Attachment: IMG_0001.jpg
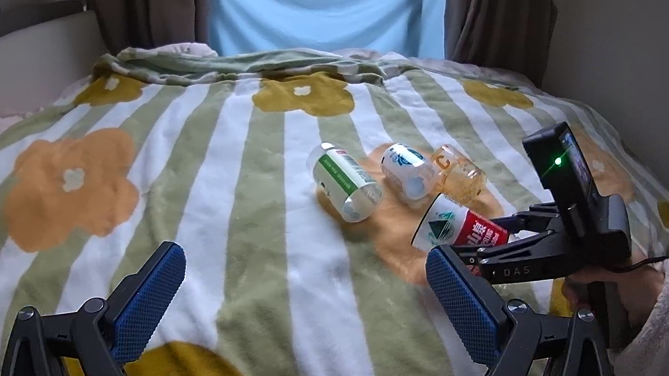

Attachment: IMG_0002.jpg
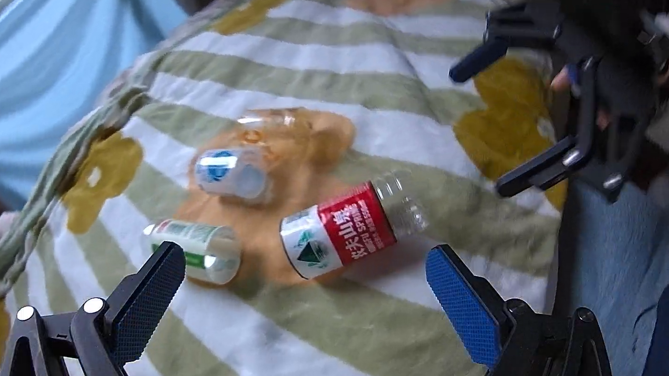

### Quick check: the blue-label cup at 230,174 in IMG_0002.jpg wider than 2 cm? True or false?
true

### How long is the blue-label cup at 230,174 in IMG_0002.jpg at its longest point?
I'd guess 9.1 cm.

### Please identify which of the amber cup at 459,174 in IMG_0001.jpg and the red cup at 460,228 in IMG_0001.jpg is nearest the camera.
That would be the red cup.

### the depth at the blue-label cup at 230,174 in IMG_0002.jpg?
The blue-label cup at 230,174 in IMG_0002.jpg sits about 31.8 cm away.

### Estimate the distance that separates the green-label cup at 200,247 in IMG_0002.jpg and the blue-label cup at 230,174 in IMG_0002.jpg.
Just about 9.3 cm.

